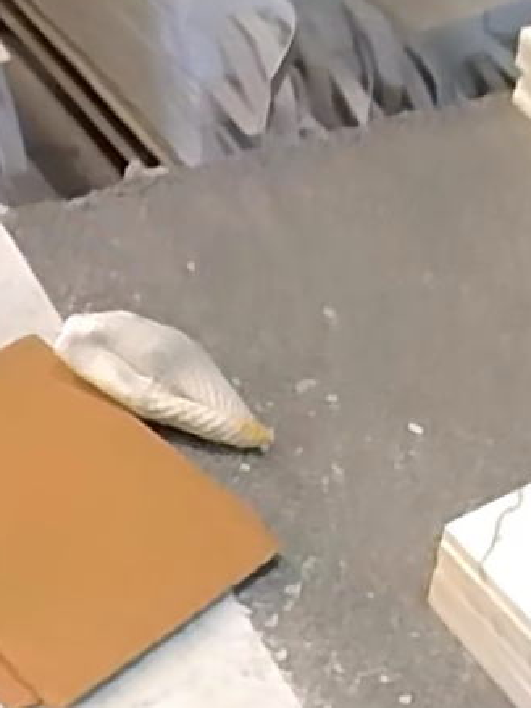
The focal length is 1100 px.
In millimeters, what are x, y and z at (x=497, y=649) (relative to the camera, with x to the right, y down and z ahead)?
(115, 145, 529)

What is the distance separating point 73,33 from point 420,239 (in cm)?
158.7

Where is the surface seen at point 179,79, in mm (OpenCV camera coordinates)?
(-143, -450, 1939)

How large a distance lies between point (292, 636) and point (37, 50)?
205.9 cm

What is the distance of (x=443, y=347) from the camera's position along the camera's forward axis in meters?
0.73

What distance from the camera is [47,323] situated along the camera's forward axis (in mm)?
710

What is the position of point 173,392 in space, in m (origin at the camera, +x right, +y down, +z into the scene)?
(-0.052, 0.023, 0.628)

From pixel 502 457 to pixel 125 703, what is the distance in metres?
0.28

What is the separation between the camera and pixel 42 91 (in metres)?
2.49

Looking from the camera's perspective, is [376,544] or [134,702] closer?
[134,702]

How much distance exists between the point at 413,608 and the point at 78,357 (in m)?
0.23

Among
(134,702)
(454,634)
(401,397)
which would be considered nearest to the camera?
(134,702)

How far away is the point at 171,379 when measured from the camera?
2.060 ft

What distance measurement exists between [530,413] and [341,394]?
11.8 centimetres

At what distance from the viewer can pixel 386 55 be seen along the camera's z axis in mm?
1958

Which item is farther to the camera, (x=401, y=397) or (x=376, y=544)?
(x=401, y=397)

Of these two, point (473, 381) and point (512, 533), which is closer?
point (512, 533)

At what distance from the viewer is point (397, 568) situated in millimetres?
584

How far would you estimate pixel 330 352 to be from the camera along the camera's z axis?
716 millimetres

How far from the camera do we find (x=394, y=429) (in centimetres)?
66.7

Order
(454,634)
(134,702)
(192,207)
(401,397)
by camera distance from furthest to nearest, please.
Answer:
1. (192,207)
2. (401,397)
3. (454,634)
4. (134,702)

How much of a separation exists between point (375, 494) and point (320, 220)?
27.8cm

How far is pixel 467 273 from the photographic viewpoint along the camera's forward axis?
78.8cm
